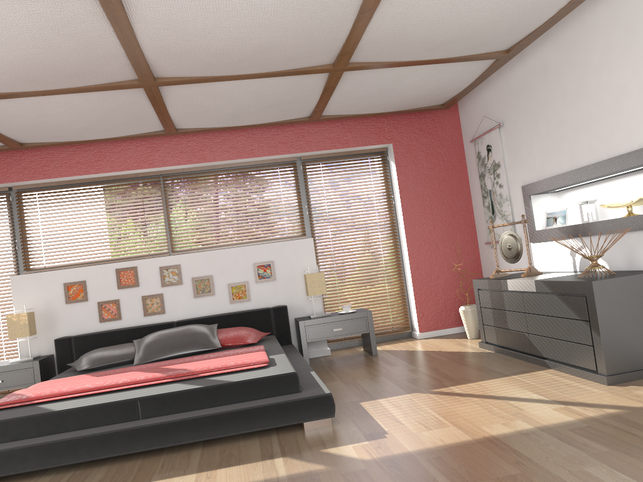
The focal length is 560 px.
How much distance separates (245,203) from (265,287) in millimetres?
979

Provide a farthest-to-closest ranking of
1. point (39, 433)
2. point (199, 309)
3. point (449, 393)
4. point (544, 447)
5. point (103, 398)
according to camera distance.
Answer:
point (199, 309) > point (449, 393) > point (103, 398) > point (39, 433) > point (544, 447)

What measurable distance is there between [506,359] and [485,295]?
0.62 m

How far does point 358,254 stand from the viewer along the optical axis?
19.7 ft

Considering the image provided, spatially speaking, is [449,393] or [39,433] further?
[449,393]

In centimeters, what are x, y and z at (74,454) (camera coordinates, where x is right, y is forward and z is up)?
(-130, 294, -113)

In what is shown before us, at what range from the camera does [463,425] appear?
286 cm

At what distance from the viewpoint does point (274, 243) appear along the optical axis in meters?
5.62

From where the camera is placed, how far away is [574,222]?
15.5 feet

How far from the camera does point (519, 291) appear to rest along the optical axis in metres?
4.18

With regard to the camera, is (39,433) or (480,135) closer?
(39,433)

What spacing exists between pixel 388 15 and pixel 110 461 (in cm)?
303

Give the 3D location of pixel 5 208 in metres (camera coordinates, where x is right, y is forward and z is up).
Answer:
(-3.13, 5.53, 0.33)

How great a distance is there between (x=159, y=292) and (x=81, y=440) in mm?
2552

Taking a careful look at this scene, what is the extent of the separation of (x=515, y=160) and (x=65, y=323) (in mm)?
4456

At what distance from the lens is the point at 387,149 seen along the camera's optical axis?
617 cm

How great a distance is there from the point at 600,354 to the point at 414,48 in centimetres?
235

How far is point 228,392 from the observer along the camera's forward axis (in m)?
3.22

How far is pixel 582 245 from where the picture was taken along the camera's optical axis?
424 cm

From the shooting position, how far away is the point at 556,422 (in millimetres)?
2723

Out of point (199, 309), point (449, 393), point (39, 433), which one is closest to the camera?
point (39, 433)

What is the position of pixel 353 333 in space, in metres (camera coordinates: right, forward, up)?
(0.30, 5.23, -0.87)
